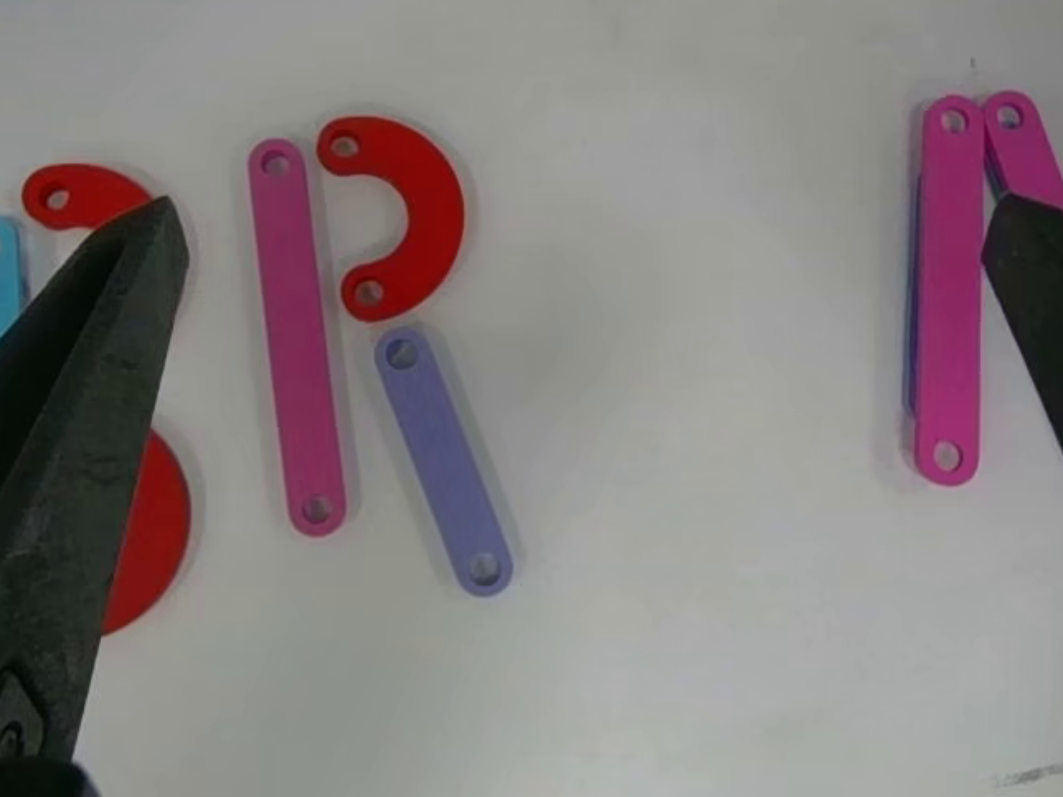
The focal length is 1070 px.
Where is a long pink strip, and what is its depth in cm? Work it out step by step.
Location: (953, 127)
Edge pixels: (945, 484), (951, 96)
Span in the image = √((951 - 945)² + (484 - 96)²) = 388 px
Actual span ≈ 13.1 cm
Distance from the camera = focal length × actual span / span in the image = 1070 × 13.1 / 388 = 36.1 cm
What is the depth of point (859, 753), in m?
0.32
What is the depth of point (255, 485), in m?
0.33
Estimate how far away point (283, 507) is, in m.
0.33
